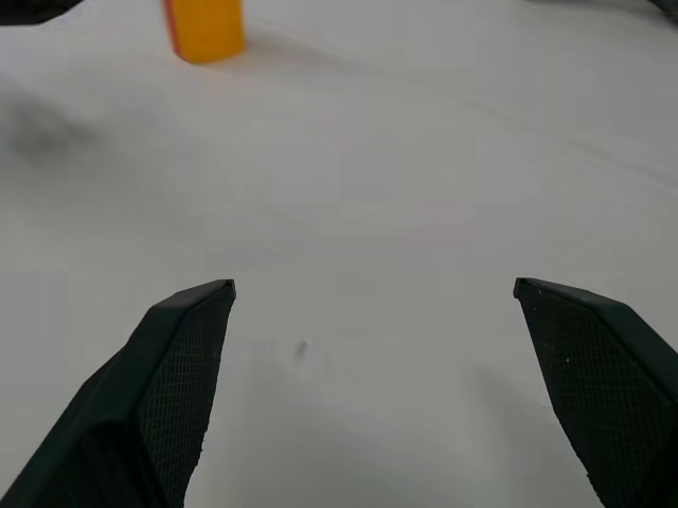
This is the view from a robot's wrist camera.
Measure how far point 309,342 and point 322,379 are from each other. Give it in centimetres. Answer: It comes to 1.9 cm.
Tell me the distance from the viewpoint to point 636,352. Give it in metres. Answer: Somewhere near 0.064 m.
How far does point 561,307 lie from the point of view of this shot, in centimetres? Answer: That's 8.3 cm.
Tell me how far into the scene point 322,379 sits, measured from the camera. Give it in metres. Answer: That's 0.136 m.
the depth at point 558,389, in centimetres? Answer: 8.5 cm or so.
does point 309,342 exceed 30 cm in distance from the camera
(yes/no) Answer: no
